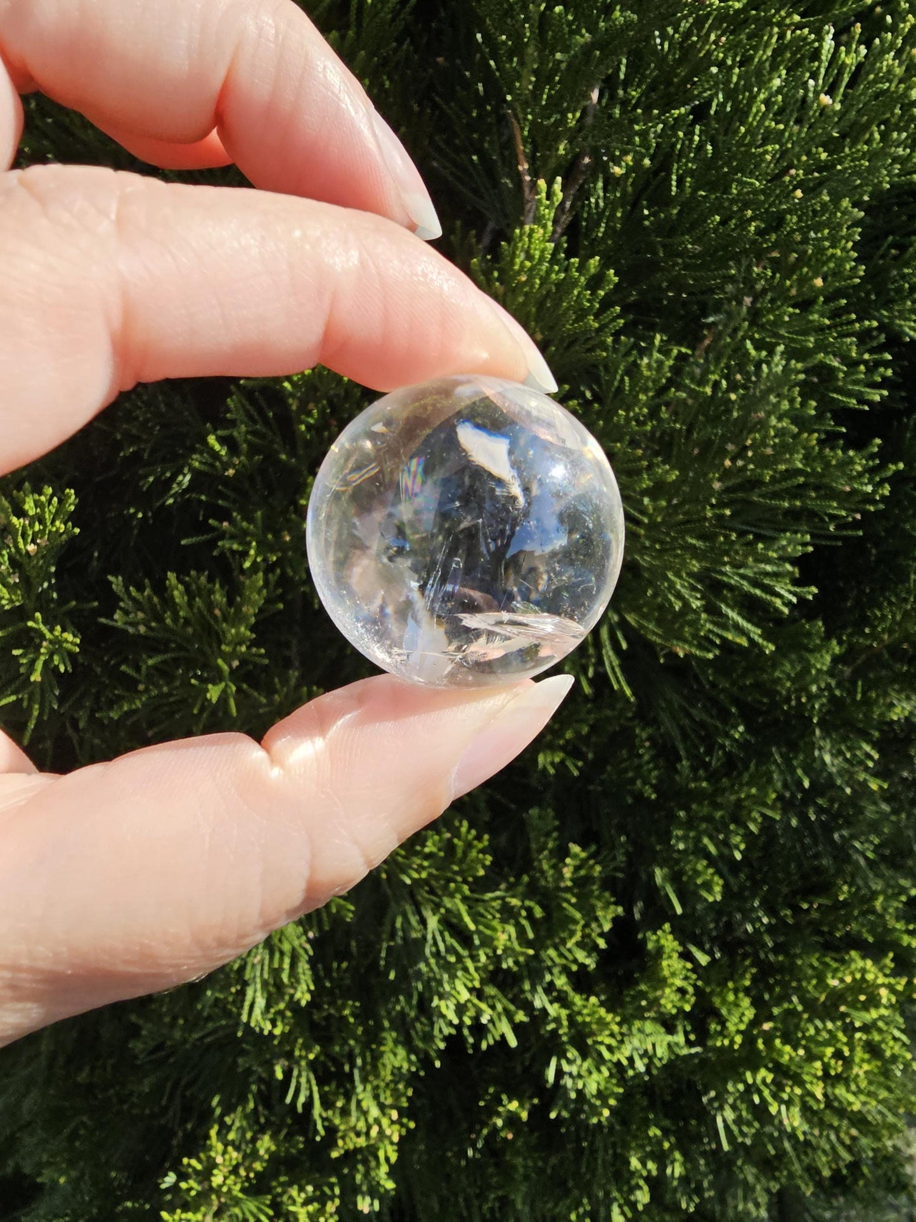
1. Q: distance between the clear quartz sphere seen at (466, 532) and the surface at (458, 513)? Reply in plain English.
Roughly 0.2 cm.
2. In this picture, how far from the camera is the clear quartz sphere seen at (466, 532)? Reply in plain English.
Looks like 11.5 cm.
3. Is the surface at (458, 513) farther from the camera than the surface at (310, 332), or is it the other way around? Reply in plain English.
The surface at (310, 332), it's more distant.
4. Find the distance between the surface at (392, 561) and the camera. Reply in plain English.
That's 11.8 cm.
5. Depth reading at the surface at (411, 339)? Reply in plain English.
That's 14.1 cm.
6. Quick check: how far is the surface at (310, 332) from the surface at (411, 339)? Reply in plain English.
Best guess: 1.3 cm.
